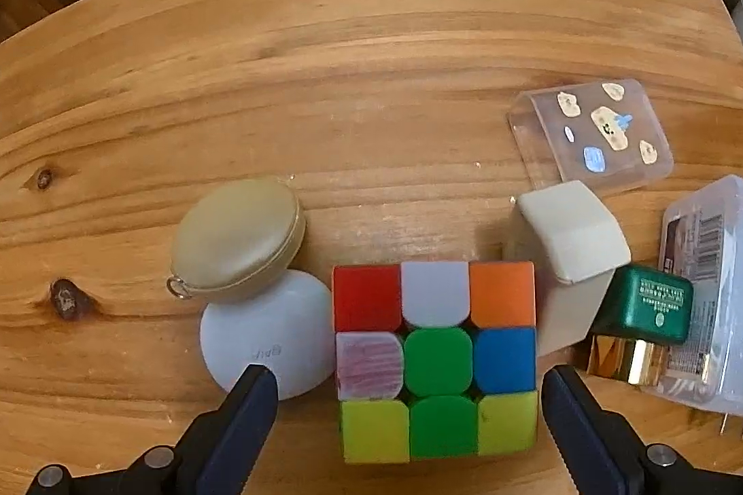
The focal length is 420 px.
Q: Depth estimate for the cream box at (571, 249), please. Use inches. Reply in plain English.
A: The camera is separated from the cream box at (571, 249) by 4.2 inches.
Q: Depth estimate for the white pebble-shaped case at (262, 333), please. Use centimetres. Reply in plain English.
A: The z-distance from the camera to the white pebble-shaped case at (262, 333) is 13.1 centimetres.
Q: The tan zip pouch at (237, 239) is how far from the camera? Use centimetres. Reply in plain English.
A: In camera coordinates, the tan zip pouch at (237, 239) has a depth of 12.8 centimetres.
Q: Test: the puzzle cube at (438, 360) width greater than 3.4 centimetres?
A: Yes.
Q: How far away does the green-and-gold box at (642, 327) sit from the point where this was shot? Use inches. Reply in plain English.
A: Looking through the camera, the green-and-gold box at (642, 327) is about 4.9 inches away.
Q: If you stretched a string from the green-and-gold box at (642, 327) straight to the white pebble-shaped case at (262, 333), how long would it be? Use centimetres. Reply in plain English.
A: Going straight from the green-and-gold box at (642, 327) to the white pebble-shaped case at (262, 333) covers 12.8 centimetres.
